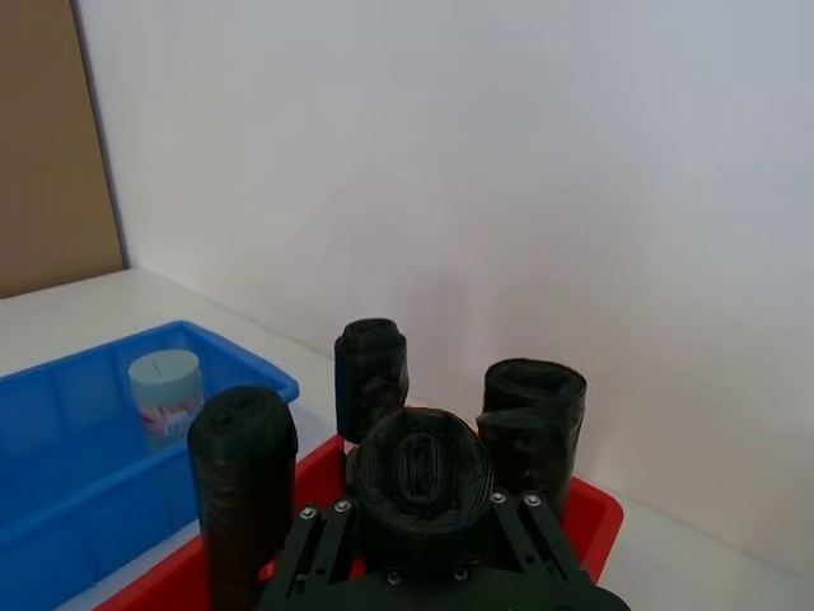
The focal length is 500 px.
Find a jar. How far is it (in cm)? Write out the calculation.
Position in the image: (165, 395)
Endpoints: (136, 406), (201, 386)
Apparent size = √((201 − 136)² + (406 − 386)²) = 68 px
Physical size ≈ 4.8 cm
Distance from the camera = focal length × physical size / apparent size = 500 × 4.8 / 68 = 35.3 cm
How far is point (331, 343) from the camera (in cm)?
56.2
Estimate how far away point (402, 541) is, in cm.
11.9
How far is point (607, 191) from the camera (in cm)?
33.2
